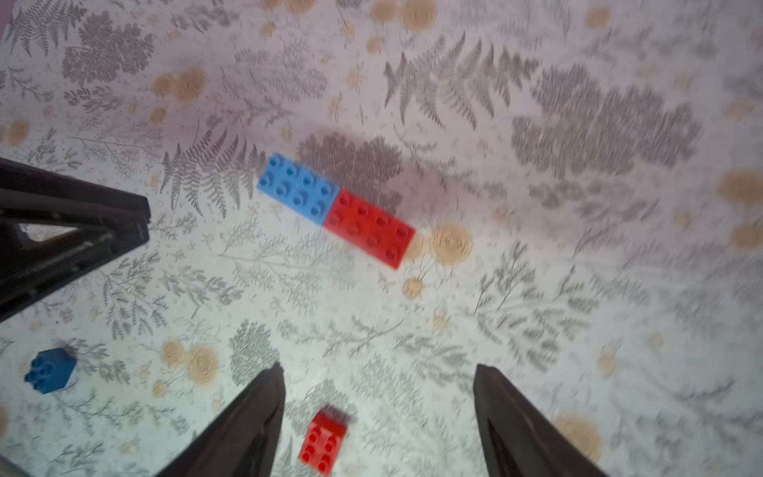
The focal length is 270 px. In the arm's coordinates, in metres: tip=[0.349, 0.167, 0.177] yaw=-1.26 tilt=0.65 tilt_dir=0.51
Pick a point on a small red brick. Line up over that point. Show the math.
Small red brick: pixel (324, 448)
Going straight down, the gripper lands at: (408, 323)
Gap right in the picture ~ -0.072 m
Gap up in the picture ~ -0.096 m
Picture right, in the arm's axes = (cos(yaw), sin(yaw)) = (cos(-1.26), sin(-1.26)) = (0.306, -0.952)
Picture up, in the arm's axes = (-sin(yaw), cos(yaw)) = (0.952, 0.306)
Move = gap right * picture right + gap up * picture up = -0.072 * (0.306, -0.952) + (-0.096) * (0.952, 0.306) = (-0.113, 0.039) m
Target = tip + move = (0.349, 0.167) + (-0.113, 0.039) = (0.236, 0.206) m
Length of the move = sqrt((-0.113)**2 + 0.039**2) = 0.120 m
Lined up before moving (within 0.02 m)? 0.120 >= 0.02, so no
